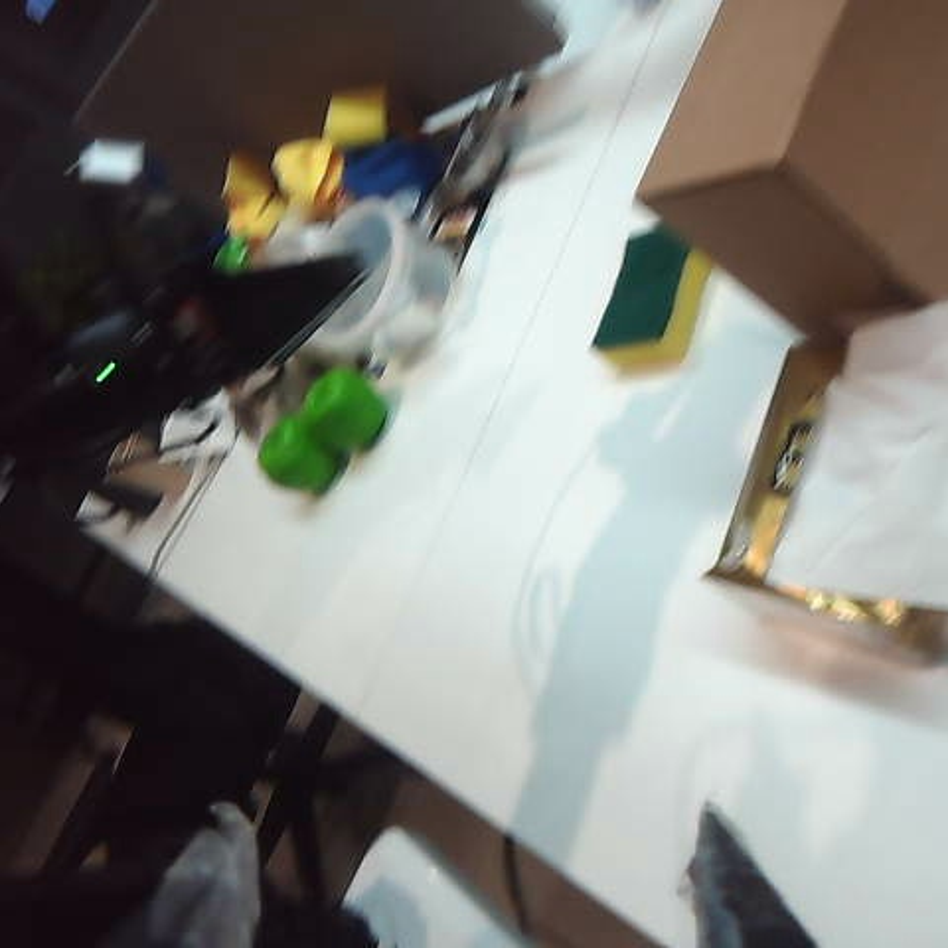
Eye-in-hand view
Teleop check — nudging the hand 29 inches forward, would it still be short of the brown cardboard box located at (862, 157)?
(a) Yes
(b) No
b
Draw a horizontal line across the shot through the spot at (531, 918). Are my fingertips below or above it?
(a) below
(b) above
b
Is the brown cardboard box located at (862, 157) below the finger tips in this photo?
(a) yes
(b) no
b
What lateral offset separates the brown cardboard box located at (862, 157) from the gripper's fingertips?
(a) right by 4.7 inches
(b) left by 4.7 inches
a
